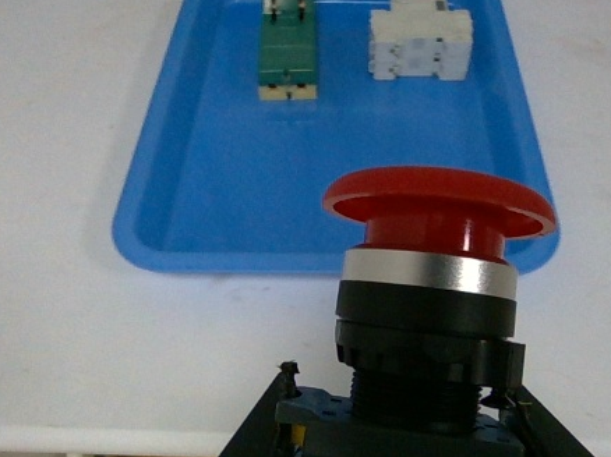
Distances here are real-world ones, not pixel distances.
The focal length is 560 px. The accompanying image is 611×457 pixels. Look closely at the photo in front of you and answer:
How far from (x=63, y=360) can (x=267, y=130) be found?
207 millimetres

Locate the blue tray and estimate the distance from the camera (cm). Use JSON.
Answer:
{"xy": [197, 195], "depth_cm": 37.9}

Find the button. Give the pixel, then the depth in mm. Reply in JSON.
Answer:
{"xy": [433, 265], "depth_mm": 78}

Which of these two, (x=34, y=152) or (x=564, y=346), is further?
(x=34, y=152)

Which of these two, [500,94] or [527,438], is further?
[500,94]

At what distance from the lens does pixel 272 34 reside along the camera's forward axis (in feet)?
1.416

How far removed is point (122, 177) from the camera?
1.292 ft

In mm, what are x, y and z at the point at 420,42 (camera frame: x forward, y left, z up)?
(417, -86, 138)

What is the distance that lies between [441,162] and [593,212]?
0.349ft

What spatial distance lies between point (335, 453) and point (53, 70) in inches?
18.65

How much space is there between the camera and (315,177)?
384mm

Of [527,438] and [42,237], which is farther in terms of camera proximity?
[42,237]

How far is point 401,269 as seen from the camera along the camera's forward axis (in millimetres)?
79

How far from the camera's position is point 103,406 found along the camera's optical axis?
293 mm

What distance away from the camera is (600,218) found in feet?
1.161

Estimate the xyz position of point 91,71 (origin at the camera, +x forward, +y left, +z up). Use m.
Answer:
(0.467, 0.172, 0.126)

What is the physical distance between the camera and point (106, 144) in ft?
1.359

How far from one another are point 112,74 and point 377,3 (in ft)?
0.772

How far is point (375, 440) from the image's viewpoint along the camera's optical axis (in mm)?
74
